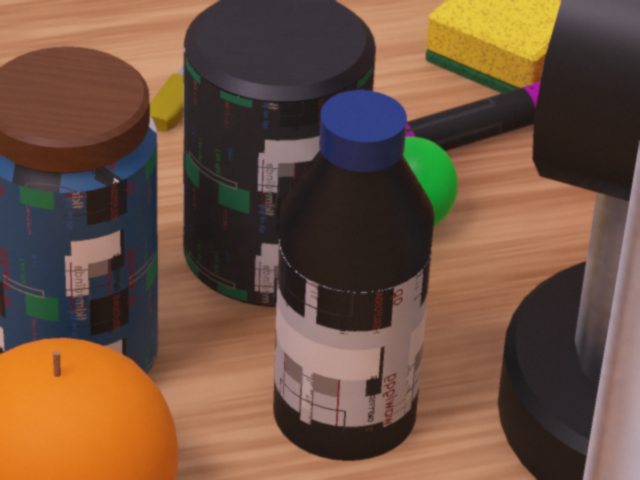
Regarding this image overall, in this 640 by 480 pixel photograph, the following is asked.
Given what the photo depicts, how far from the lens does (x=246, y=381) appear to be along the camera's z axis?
36.16 inches

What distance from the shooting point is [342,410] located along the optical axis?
87.0 centimetres

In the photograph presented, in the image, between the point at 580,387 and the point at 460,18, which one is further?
the point at 460,18

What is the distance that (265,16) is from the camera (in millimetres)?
917

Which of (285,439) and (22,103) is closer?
(22,103)

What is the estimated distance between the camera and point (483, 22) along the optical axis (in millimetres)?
1067

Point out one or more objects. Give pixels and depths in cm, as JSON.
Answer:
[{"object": "can", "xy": [257, 127], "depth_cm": 89.0}]

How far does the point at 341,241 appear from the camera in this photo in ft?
2.701

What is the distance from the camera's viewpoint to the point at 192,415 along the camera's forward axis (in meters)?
0.903

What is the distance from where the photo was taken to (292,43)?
0.904 m

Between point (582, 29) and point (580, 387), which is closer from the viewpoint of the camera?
point (582, 29)

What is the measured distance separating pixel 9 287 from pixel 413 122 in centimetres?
22.9

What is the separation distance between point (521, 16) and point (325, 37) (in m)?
0.188

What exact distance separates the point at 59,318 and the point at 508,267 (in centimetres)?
20.6

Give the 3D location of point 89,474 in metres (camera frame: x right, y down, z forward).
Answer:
(-0.077, 0.079, 0.793)

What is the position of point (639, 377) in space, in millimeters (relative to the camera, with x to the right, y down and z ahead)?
(84, 36, 624)

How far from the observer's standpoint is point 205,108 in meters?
0.899

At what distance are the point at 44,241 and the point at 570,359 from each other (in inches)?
7.91
